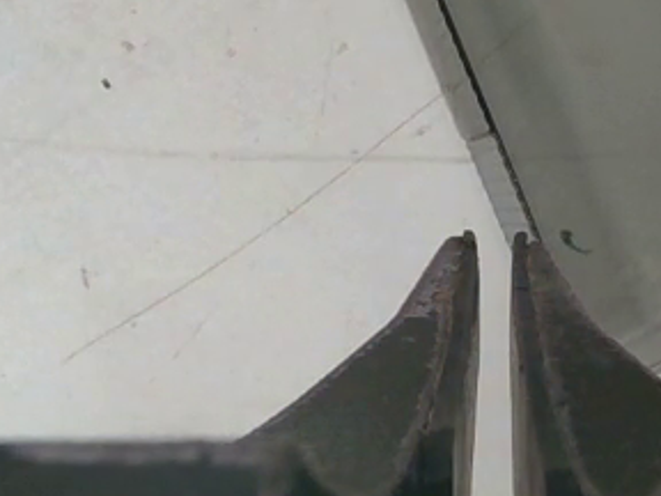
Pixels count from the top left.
Prompt: I need the depth offset of the spot at pixel (166, 237) relative to the spot at pixel (400, 428), please. (in m) Number only.
Response: 0.255

Prompt: Checking: how far is the spot at pixel (476, 184) from my camera right now? (in m) Number only.
Response: 0.337

Prompt: Along the viewing direction, how far away is the spot at pixel (570, 166)? (in m) Number only.
Response: 0.337

